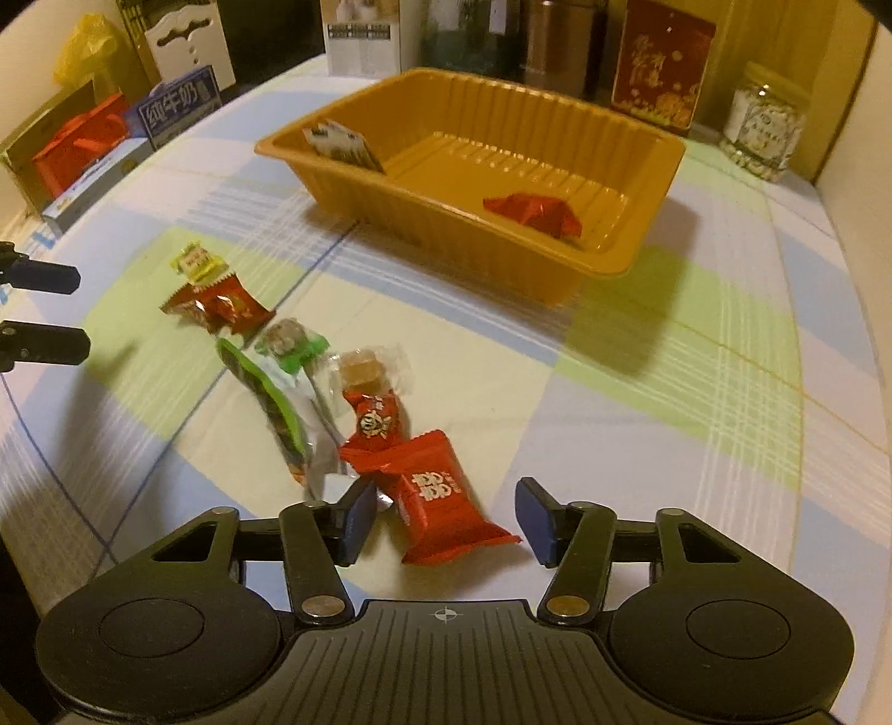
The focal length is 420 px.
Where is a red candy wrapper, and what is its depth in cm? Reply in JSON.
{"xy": [379, 429], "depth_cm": 18.8}
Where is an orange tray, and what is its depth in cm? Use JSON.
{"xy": [453, 139], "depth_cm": 36.2}
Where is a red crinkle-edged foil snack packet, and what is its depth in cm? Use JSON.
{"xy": [419, 472], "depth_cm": 16.7}
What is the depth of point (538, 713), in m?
0.037
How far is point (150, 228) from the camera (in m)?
0.308
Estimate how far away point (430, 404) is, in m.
0.213
